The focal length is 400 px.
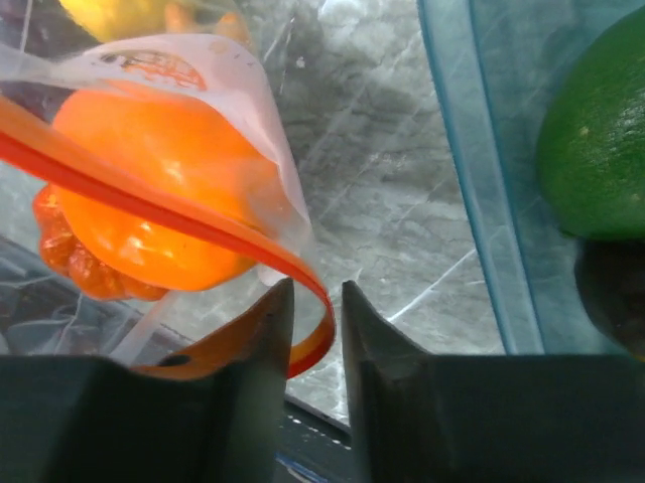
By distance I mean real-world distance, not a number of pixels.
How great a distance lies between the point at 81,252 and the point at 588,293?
0.725 ft

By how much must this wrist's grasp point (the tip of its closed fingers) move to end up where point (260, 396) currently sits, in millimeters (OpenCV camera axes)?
(-10, 17, -60)

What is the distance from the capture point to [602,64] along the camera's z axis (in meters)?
0.125

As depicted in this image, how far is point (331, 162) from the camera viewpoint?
0.231 m

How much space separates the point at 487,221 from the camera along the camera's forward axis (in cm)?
21.1

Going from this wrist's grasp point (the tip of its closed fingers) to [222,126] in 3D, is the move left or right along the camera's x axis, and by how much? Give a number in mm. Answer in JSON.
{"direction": "left", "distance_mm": 34}

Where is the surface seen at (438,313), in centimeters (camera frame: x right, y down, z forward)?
(6.7, 4.6, 24.6)

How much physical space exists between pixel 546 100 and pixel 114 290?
0.217 m

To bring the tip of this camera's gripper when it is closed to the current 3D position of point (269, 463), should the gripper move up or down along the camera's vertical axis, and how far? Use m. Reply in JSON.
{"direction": "down", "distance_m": 0.040}

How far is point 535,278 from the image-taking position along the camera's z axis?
21.3cm

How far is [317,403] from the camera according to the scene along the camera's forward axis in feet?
1.070

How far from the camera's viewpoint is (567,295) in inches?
8.28

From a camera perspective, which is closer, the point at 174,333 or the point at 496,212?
the point at 496,212

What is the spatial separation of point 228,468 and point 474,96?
0.183 metres

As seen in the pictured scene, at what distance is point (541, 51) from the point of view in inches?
6.71

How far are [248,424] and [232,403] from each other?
15 mm

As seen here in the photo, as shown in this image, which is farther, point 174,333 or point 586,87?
point 174,333

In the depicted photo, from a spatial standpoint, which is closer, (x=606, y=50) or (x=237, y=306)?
(x=606, y=50)

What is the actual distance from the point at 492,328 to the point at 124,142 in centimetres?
21.4

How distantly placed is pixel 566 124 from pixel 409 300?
144 mm

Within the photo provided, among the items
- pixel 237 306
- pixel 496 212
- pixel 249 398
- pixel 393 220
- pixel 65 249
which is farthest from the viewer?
pixel 237 306

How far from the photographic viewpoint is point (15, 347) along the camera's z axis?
397 millimetres

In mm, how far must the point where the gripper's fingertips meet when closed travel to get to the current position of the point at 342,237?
103

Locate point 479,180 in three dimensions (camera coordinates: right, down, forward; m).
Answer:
(0.077, -0.030, 0.203)

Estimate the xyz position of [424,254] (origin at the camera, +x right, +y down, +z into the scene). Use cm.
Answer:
(5.5, 0.9, 23.3)

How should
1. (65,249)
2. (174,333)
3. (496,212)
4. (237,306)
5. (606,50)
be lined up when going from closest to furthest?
1. (606,50)
2. (65,249)
3. (496,212)
4. (237,306)
5. (174,333)

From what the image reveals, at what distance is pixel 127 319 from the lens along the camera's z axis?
0.386m
